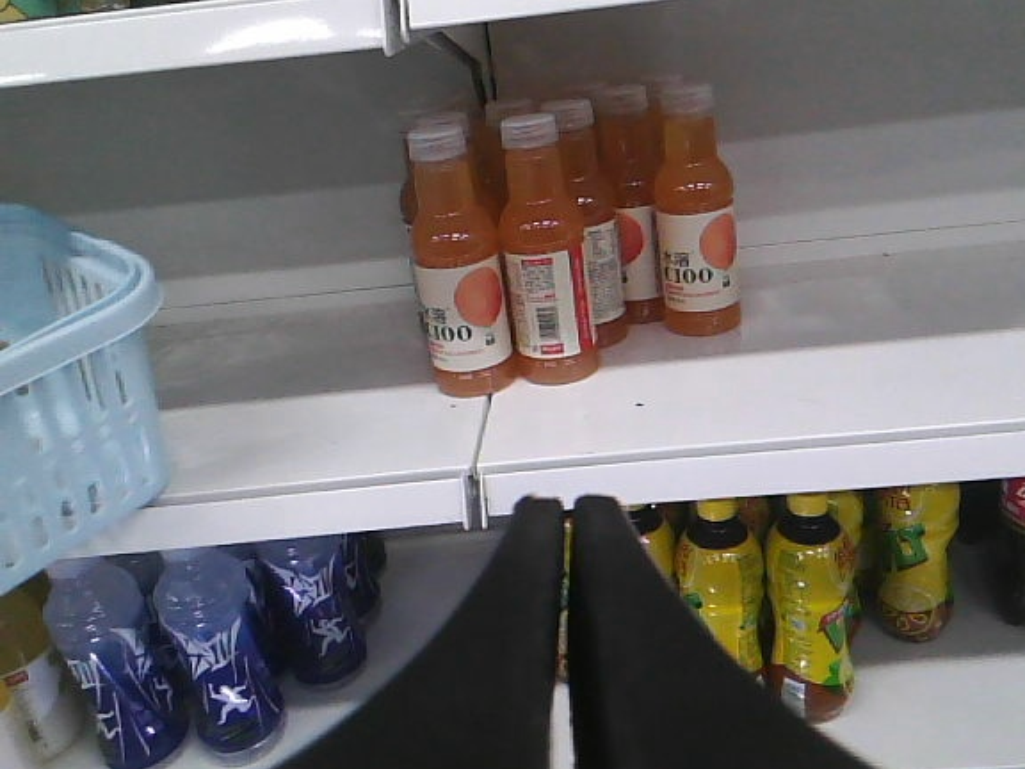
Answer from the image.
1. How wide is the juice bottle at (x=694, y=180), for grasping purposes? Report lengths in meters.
0.06
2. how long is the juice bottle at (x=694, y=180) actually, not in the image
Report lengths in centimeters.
20
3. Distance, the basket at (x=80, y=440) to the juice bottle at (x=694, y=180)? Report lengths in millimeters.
456
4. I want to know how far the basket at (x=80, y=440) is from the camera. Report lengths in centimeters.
52
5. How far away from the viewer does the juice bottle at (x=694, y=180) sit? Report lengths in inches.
27
